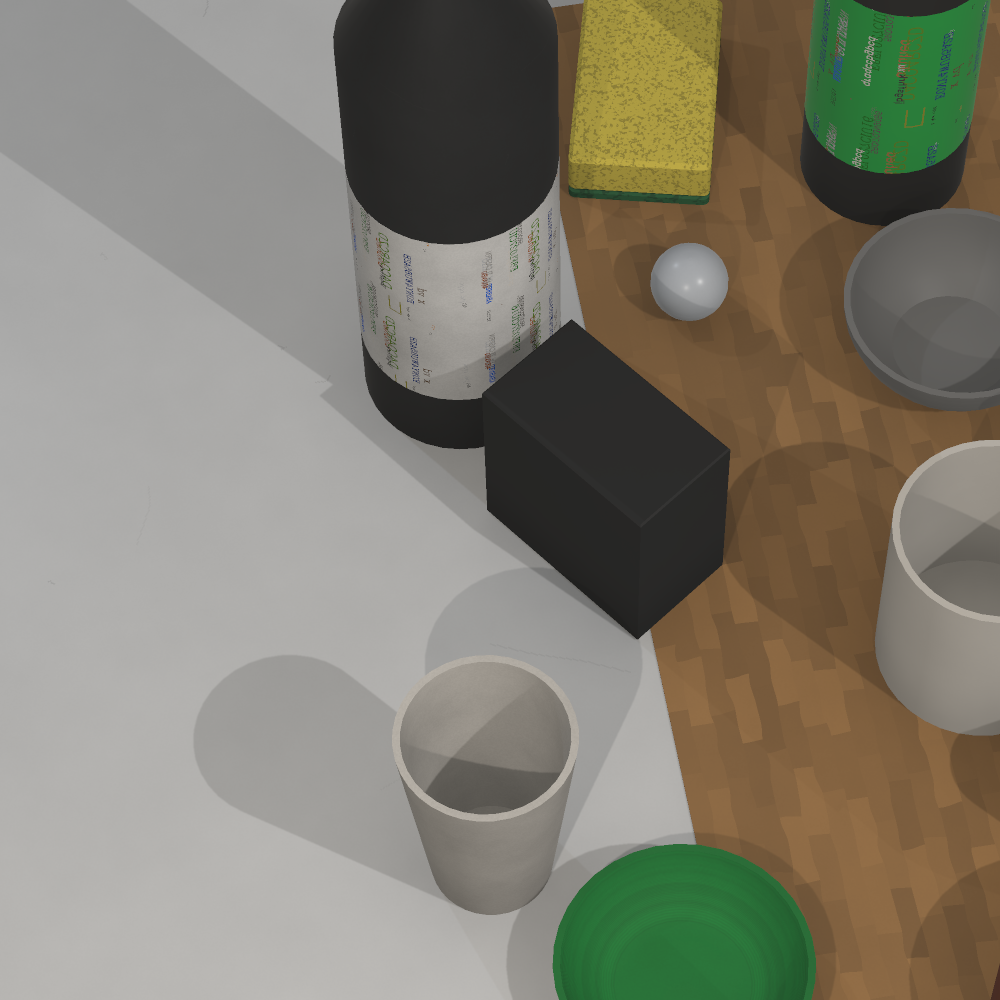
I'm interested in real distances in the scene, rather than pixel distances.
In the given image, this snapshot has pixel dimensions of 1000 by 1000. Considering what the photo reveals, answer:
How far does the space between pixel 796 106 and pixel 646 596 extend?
0.29m

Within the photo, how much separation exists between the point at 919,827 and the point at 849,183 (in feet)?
1.02

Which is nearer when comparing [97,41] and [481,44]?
[481,44]

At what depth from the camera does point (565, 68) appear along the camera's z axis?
1.65 m

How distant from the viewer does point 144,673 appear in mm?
1481

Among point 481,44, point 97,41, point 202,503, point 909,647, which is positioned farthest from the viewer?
point 97,41

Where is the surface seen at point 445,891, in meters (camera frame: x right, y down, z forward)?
(-0.022, 0.159, 1.417)

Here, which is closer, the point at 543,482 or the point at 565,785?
the point at 565,785

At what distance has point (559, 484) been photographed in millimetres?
1438

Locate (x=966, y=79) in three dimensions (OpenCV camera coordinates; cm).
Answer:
(20.4, -18.4, 152.3)

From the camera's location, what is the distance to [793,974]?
138.5cm

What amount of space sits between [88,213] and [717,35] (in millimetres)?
303

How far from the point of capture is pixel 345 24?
1.35 metres

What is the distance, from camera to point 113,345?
156.9 cm

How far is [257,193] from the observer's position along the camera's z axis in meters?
1.61

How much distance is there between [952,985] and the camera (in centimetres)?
139.8

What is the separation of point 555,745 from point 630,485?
0.11 m
